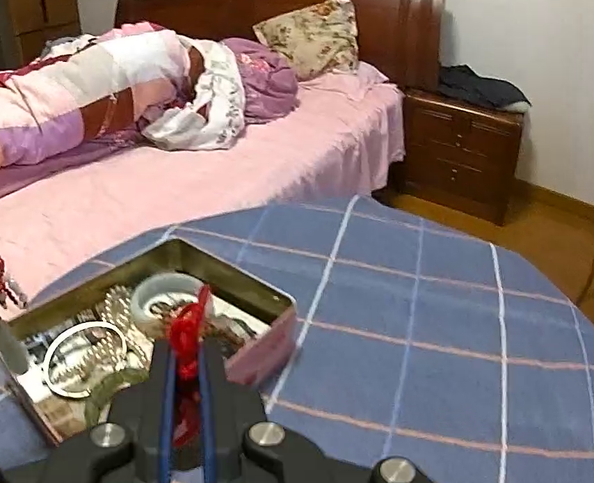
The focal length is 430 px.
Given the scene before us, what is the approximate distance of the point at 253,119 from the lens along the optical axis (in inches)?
50.11

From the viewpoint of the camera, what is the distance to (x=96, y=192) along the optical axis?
856 mm

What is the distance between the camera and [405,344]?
1.144 ft

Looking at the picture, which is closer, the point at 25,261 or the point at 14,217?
the point at 25,261

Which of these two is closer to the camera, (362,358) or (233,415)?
(233,415)

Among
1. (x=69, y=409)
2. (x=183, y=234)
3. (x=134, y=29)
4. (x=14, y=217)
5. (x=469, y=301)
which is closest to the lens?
(x=69, y=409)

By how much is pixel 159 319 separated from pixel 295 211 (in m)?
0.23

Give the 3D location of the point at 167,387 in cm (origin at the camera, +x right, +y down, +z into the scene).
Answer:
(-3.0, 3.5, 9.5)

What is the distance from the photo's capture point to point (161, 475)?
6.8 centimetres

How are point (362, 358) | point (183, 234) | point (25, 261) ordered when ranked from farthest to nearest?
point (25, 261) > point (183, 234) > point (362, 358)

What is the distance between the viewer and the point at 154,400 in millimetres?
86

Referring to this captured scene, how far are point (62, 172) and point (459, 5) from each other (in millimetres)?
1826

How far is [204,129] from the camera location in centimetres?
107.8

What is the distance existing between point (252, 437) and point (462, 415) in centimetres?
26.8

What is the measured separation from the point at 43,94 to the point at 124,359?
2.880 feet

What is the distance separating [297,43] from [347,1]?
32.2 centimetres

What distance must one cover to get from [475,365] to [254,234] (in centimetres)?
26.7

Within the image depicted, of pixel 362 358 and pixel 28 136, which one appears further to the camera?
pixel 28 136

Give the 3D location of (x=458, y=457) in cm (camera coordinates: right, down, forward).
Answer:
(12.3, 14.6, 25.8)

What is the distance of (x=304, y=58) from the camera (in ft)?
5.48

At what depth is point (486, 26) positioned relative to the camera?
5.507 feet

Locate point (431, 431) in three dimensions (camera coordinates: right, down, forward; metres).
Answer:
(0.105, 0.132, 0.278)

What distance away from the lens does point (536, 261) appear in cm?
151.7
